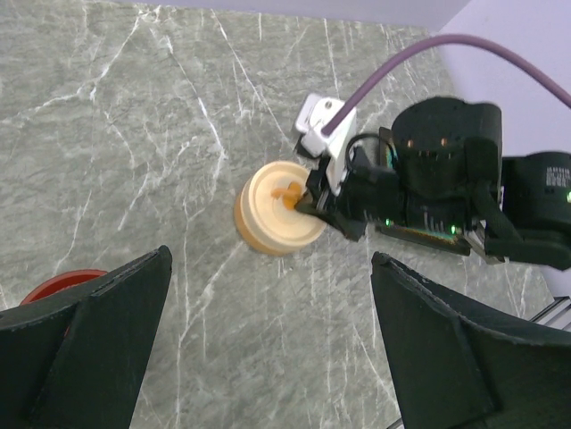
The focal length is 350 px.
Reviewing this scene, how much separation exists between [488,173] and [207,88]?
1.381 ft

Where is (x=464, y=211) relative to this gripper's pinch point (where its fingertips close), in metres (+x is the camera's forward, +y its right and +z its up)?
(0.123, 0.147, 0.022)

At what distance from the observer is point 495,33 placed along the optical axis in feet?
2.57

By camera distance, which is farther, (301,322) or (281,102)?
(281,102)

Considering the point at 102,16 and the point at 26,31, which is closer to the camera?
the point at 26,31

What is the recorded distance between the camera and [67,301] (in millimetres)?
89

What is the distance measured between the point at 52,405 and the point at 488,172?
0.26 m

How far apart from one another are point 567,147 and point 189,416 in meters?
0.85

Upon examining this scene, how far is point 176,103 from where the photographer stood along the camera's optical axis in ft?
1.63

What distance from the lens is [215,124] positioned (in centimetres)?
51.5

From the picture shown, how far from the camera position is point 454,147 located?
22.5cm

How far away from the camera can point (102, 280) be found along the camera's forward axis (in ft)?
0.35

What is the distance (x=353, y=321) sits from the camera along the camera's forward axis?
1.694 feet

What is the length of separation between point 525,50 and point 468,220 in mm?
695

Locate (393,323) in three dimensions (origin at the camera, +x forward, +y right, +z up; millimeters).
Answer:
(119, 37, -36)

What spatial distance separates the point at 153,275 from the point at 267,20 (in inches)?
24.56

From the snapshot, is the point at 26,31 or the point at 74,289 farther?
the point at 26,31

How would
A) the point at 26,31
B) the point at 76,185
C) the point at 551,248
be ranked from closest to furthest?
1. the point at 551,248
2. the point at 76,185
3. the point at 26,31

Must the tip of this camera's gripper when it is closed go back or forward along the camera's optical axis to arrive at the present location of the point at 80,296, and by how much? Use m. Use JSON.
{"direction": "back", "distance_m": 0.057}

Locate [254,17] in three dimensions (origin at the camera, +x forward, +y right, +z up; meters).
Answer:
(0.615, -0.053, 0.353)

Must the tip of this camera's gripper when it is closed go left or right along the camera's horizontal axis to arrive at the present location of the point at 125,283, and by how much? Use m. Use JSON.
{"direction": "left", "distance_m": 0.043}

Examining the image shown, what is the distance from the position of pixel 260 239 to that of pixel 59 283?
215 mm

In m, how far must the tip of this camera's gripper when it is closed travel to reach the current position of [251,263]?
0.33

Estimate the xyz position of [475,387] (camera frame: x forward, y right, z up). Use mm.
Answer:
(68, 38, -34)

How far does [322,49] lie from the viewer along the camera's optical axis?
667mm

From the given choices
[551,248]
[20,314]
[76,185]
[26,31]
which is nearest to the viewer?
[20,314]

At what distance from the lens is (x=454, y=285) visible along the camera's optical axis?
2.068 ft
